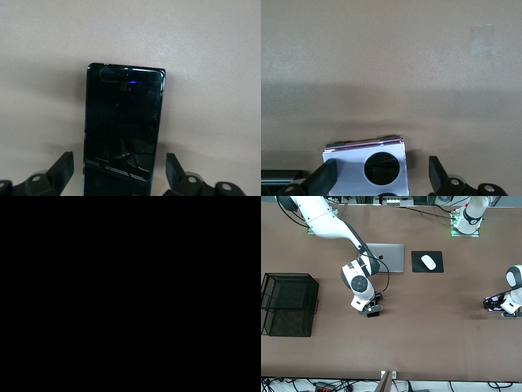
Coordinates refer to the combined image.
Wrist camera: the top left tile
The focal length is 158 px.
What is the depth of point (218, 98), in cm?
15.5
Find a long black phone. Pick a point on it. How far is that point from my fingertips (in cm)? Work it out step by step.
Where the fingertips would meet: at (121, 156), depth: about 16.4 cm
Long black phone: at (122, 114), depth: about 13.8 cm
Ahead = object depth - fingertip depth = 13.8 - 16.4 = -2.6 cm
Right of the fingertips: about 0.3 cm
Down from the fingertips: about -4.6 cm
Distance = sqrt(ahead^2 + right^2 + down^2) = sqrt((-2.6)^2 + 0.3^2 + (-4.6)^2) = 5.3 cm
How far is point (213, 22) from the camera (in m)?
0.142
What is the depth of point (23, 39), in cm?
14.9
